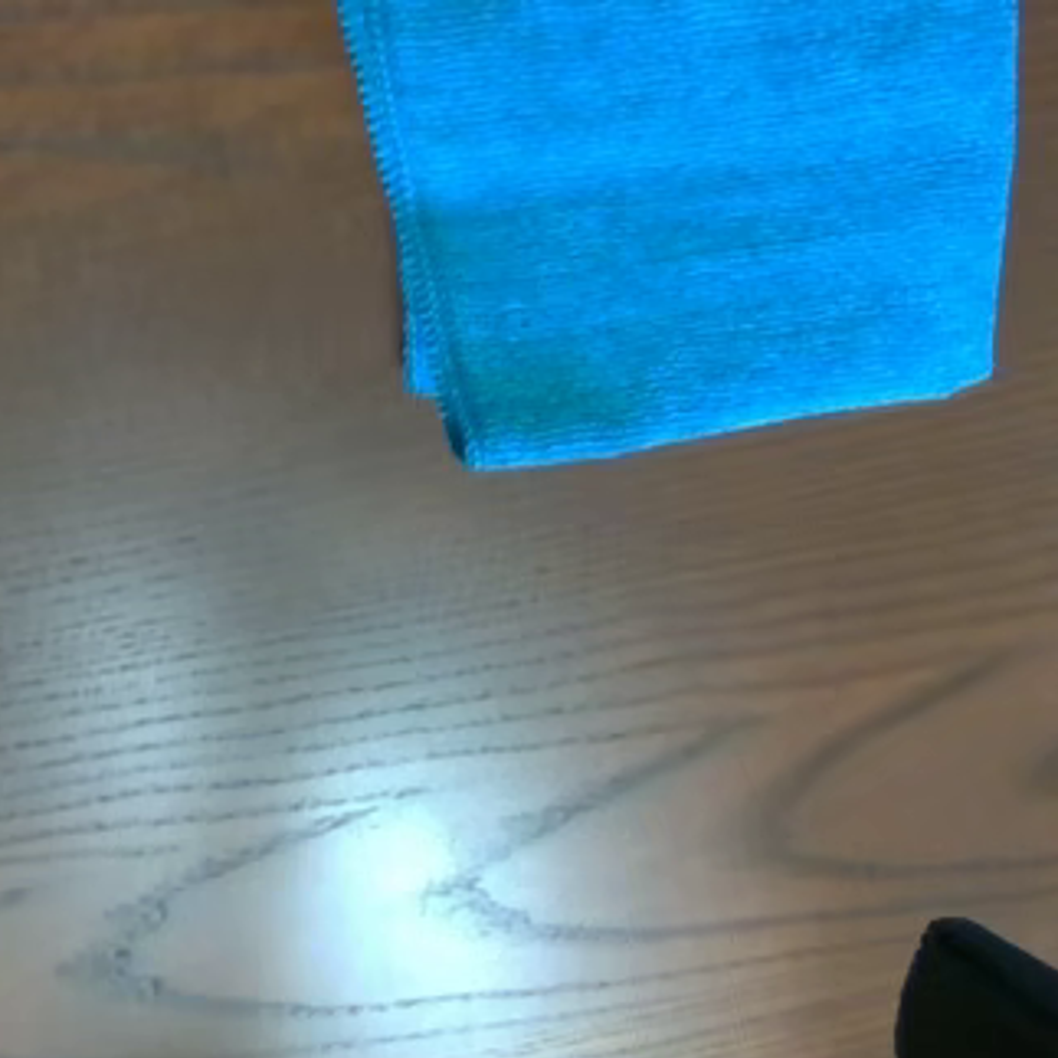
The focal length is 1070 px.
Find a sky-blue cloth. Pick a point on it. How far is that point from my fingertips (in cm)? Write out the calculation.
Where the fingertips would meet: pixel (413, 968), depth: about 9.5 cm
Sky-blue cloth: pixel (696, 178), depth: about 25.1 cm
Ahead = object depth - fingertip depth = 25.1 - 9.5 = 15.6 cm
Right of the fingertips: about 6.5 cm
Down from the fingertips: about -13.1 cm
Straight-line distance = sqrt(ahead^2 + right^2 + down^2) = sqrt(15.6^2 + 6.5^2 + (-13.1)^2) = 21.4 cm
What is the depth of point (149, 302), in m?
0.27
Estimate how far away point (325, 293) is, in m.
0.27
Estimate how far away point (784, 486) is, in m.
0.30
